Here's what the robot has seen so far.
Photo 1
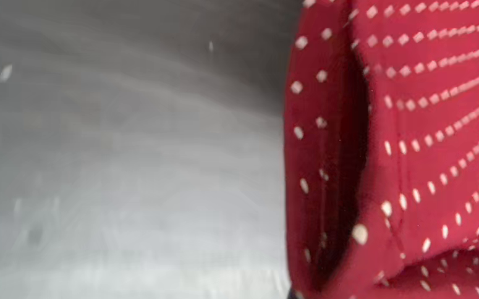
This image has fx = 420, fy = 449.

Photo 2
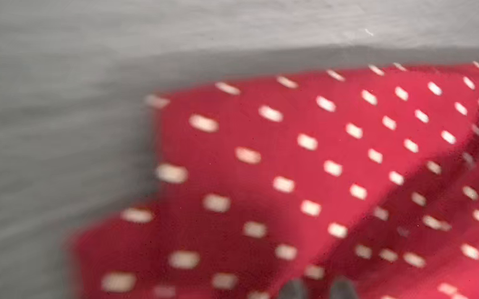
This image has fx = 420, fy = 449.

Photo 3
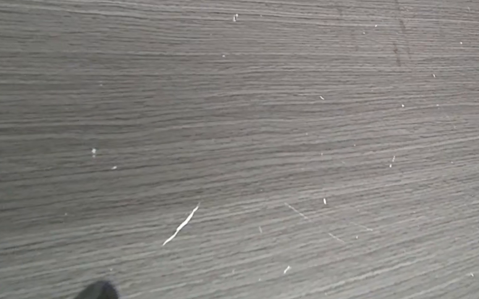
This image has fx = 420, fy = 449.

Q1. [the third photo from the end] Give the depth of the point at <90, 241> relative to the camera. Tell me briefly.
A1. Around 172 mm.

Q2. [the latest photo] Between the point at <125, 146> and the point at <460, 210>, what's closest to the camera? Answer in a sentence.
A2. The point at <125, 146> is closest.

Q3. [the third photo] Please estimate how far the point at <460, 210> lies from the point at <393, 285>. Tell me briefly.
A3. Best guess: 75 mm.

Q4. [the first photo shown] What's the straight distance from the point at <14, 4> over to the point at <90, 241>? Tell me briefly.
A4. Around 82 mm.

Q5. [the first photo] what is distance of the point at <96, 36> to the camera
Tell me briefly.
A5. About 155 mm.

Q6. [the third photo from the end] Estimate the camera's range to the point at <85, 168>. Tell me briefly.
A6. 165 mm from the camera.

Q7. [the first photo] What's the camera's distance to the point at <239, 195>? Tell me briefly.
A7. Looks like 192 mm.

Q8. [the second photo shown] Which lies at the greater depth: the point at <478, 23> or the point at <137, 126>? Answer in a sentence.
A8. The point at <478, 23> is deeper.

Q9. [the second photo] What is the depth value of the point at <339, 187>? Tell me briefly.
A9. Approximately 123 mm.

